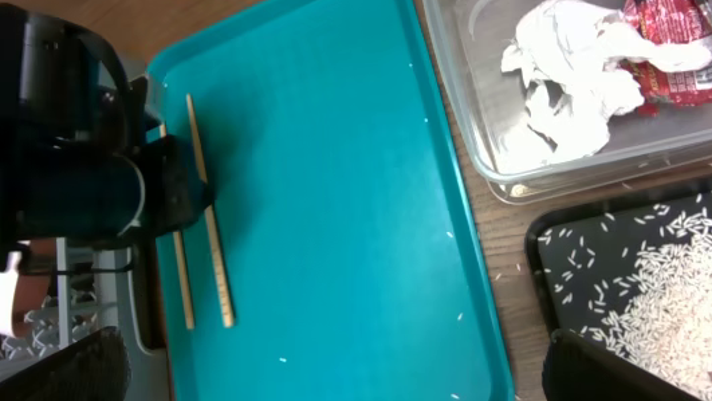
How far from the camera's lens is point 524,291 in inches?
12.99

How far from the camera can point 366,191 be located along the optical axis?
1.236 feet

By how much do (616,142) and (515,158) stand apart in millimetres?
67

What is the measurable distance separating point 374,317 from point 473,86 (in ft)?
0.671

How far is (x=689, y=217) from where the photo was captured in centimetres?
29.9

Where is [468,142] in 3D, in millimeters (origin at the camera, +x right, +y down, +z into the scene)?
(80, -41, 316)

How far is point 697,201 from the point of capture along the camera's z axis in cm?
29.8

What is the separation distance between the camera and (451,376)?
34.1cm

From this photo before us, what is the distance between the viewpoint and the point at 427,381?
0.346 meters

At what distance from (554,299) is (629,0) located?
21.2 centimetres

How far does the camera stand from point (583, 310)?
1.032 ft

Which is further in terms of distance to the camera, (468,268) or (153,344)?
(153,344)

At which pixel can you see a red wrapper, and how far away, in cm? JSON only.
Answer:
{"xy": [673, 14], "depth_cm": 28.5}

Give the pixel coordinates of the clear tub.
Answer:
(472,102)

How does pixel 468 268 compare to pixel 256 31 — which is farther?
pixel 256 31

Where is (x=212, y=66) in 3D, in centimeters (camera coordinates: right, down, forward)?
(-15.0, -14.0, 44.4)

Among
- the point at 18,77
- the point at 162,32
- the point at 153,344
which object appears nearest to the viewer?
the point at 18,77

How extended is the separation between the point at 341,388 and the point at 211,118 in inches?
11.27

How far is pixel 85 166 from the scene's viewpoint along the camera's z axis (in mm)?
258
